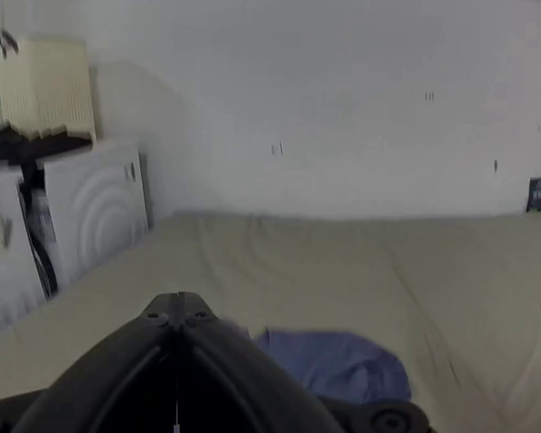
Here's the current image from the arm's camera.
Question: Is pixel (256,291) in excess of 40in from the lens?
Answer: no

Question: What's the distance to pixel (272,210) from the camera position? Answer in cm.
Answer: That's 140.5cm.

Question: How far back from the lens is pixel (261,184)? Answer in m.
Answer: 1.372m, roughly.

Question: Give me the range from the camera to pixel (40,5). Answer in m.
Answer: Its depth is about 1.222m.

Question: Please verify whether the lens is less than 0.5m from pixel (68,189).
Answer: no

